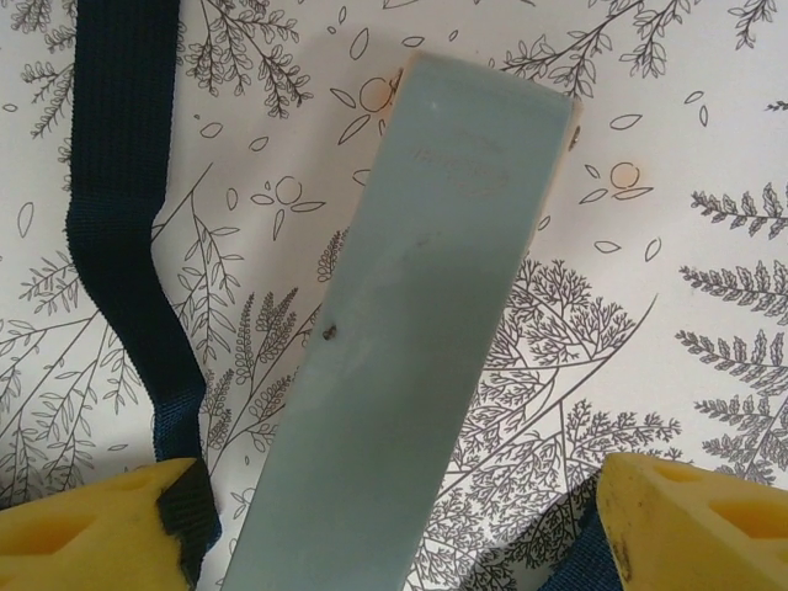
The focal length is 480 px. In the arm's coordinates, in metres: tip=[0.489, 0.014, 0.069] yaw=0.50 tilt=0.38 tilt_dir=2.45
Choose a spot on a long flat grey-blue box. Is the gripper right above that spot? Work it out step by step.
Long flat grey-blue box: pixel (406, 334)
Spot straight below the gripper: (403, 478)
Offset right in the picture ≈ 0.001 m
Offset up in the picture ≈ 0.029 m
Picture right, in the arm's axes = (cos(yaw), sin(yaw)) = (cos(0.50), sin(0.50)) = (0.878, 0.479)
Picture up, in the arm's axes = (-sin(yaw), cos(yaw)) = (-0.479, 0.878)
Move = offset right * picture right + offset up * picture up = 0.001 * (0.878, 0.479) + 0.029 * (-0.479, 0.878) = (-0.013, 0.026) m
Target = tip + move = (0.489, 0.014) + (-0.013, 0.026) = (0.476, 0.040) m
Length of the move = sqrt((-0.013)^2 + 0.026^2) = 0.029 m
Lined up (within 0.02 m)? 0.029 >= 0.02, so no
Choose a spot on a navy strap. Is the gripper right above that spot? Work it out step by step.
Navy strap: pixel (124, 246)
Spot straight below the gripper: (403, 478)
Offset right in the picture ≈ -0.088 m
Offset up in the picture ≈ 0.048 m
Picture right, in the arm's axes = (cos(yaw), sin(yaw)) = (cos(0.50), sin(0.50)) = (0.878, 0.479)
Picture up, in the arm's axes = (-sin(yaw), cos(yaw)) = (-0.479, 0.878)
Move = offset right * picture right + offset up * picture up = -0.088 * (0.878, 0.479) + 0.048 * (-0.479, 0.878) = (-0.100, 0.000) m
Target = tip + move = (0.489, 0.014) + (-0.100, 0.000) = (0.389, 0.014) m
Length of the move = sqrt((-0.100)^2 + 0.000^2) = 0.100 m
Lined up (within 0.02 m)? 0.100 >= 0.02, so no
